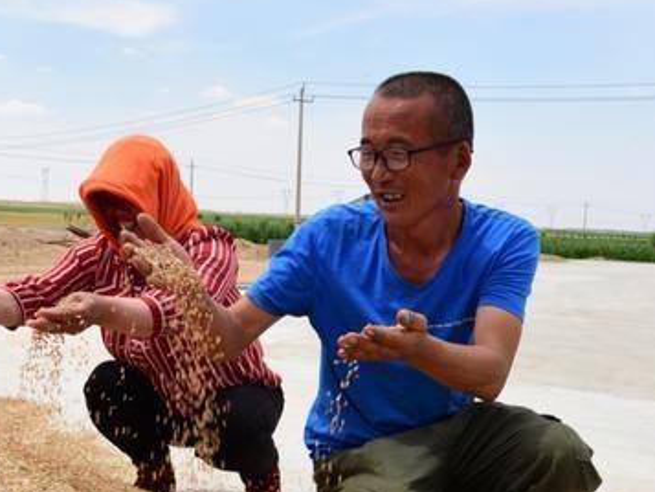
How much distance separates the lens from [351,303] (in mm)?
2350

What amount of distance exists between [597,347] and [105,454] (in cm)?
504

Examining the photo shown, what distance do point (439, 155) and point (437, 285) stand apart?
1.01 feet

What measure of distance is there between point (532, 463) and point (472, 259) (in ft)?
1.57

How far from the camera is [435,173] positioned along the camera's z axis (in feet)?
7.30

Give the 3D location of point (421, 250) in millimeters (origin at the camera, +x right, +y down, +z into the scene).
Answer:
(222, 11, 2349)

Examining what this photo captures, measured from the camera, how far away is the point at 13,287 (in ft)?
8.91

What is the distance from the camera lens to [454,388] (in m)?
2.14

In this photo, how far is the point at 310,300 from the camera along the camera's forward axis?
8.01ft

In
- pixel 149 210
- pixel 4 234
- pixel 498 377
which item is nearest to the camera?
pixel 498 377

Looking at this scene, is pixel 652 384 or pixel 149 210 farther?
pixel 652 384

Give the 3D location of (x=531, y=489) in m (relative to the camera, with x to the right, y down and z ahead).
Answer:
(0.45, 0.54, 2.20)

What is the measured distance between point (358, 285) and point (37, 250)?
18537 mm

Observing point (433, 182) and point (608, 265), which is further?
point (608, 265)

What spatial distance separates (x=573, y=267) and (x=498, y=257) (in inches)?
924

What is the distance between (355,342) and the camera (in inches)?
76.7

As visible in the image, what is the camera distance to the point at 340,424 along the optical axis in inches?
95.9

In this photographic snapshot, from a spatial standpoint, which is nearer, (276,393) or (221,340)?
(221,340)

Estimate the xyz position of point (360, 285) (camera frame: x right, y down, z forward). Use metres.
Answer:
(0.08, 0.10, 2.36)

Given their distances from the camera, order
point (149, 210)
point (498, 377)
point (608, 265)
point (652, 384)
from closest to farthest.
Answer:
point (498, 377), point (149, 210), point (652, 384), point (608, 265)

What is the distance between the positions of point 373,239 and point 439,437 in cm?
50

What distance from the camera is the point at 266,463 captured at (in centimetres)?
284

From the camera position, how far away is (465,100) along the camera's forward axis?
2244mm
